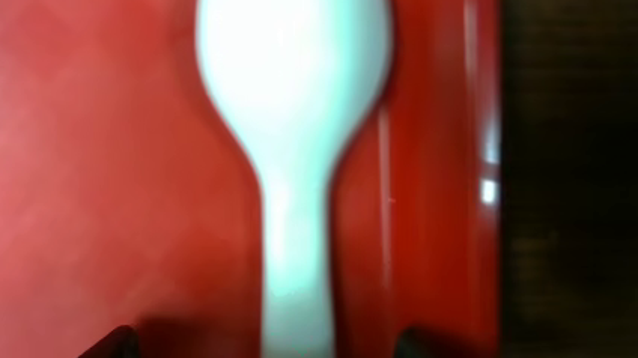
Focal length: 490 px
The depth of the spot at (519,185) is 108 mm.
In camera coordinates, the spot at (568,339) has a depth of 114 mm.
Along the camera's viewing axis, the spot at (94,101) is 89 mm out.
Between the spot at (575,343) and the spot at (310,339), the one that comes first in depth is the spot at (310,339).
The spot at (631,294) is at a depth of 116 mm.
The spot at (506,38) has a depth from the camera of 104 mm.
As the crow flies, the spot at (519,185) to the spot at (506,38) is 31 mm.
